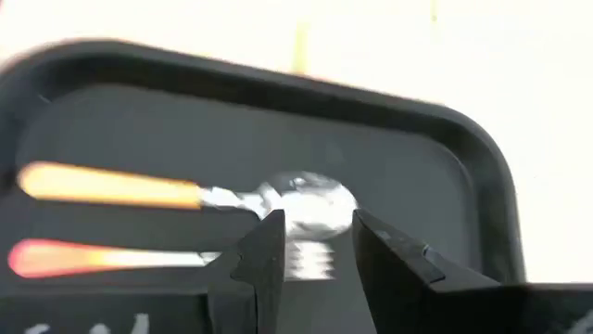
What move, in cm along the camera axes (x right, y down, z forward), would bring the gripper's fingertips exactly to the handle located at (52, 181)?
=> (-15.2, -1.1, 6.3)
